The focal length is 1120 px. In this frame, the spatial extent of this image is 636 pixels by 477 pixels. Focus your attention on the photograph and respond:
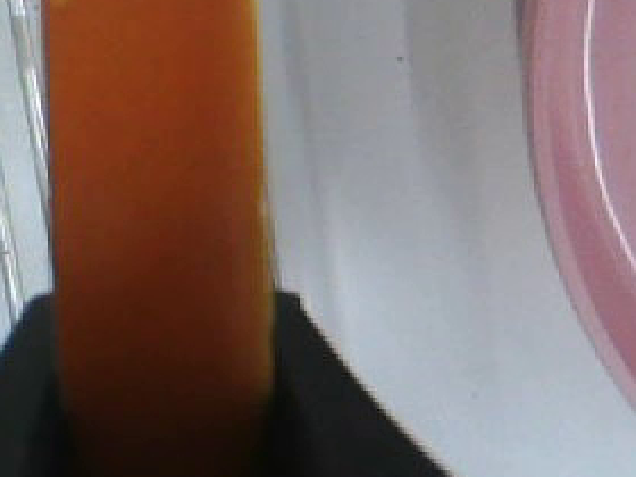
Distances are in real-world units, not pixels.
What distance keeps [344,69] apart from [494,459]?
0.302ft

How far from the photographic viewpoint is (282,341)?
106 millimetres

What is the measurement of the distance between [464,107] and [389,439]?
151 millimetres

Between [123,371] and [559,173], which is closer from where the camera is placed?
[123,371]

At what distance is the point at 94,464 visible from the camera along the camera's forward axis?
0.299 ft

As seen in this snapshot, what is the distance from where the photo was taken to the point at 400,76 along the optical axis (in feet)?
0.759

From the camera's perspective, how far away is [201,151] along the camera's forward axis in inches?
3.47

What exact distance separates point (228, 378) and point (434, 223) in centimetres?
15.4

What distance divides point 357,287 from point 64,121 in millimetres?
164

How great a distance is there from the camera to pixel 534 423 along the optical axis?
25.8 centimetres

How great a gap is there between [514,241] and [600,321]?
0.087 feet

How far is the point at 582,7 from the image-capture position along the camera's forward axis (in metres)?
0.209

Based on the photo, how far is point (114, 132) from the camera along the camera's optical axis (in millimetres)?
87

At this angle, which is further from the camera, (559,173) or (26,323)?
(559,173)

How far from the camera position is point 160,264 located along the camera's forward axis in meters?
0.089

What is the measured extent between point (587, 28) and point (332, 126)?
53mm

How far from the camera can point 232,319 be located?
0.091 meters

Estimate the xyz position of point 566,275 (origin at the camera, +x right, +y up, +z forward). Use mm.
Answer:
(46, -6, 222)

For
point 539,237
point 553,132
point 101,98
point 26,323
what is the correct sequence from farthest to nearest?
point 539,237 → point 553,132 → point 26,323 → point 101,98

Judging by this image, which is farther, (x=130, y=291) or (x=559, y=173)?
(x=559, y=173)

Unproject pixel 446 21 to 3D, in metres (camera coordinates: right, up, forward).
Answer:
(0.026, 0.044, 0.228)

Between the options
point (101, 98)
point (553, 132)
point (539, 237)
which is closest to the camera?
point (101, 98)

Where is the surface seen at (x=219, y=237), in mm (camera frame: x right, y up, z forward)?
(-8, 0, 90)
